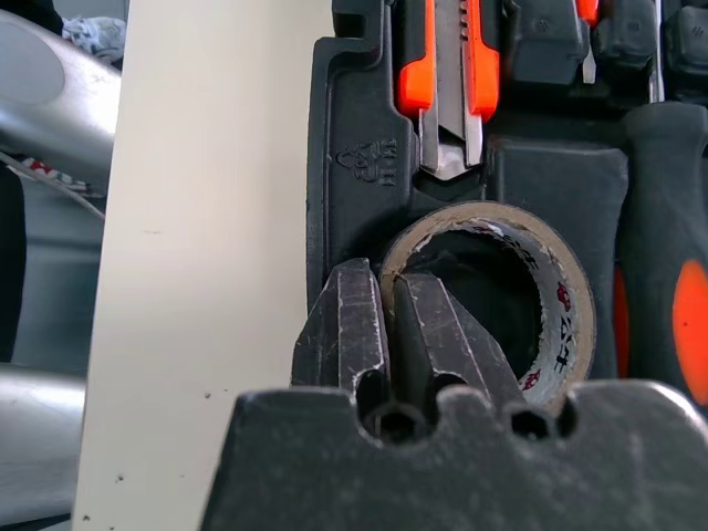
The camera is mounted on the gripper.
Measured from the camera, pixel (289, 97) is 5 in away.
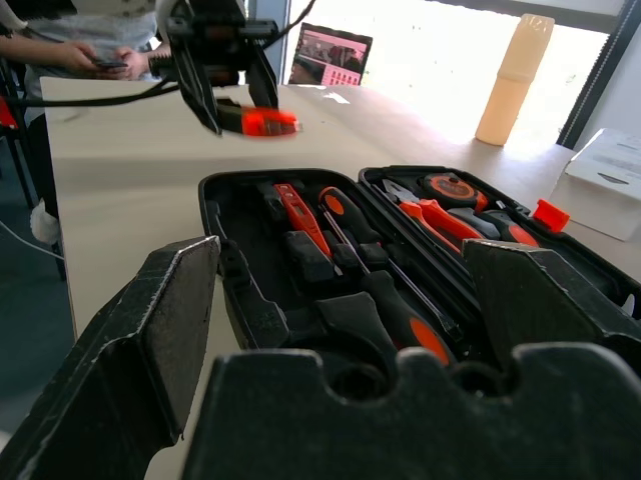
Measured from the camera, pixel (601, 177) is 16 in away.
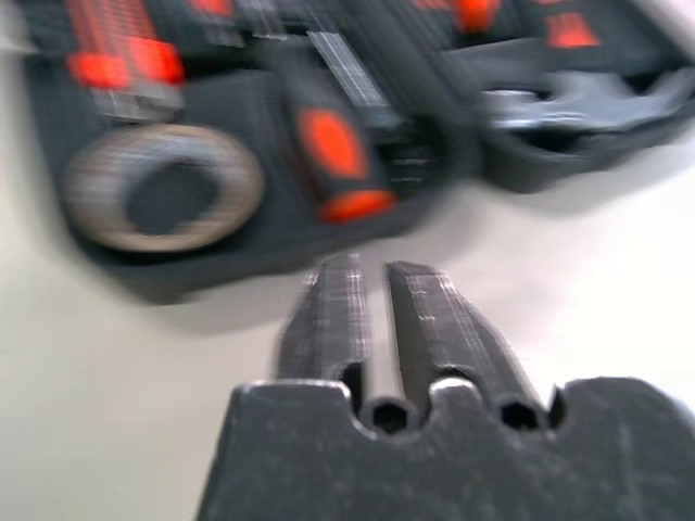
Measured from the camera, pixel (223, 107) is 6 in away.
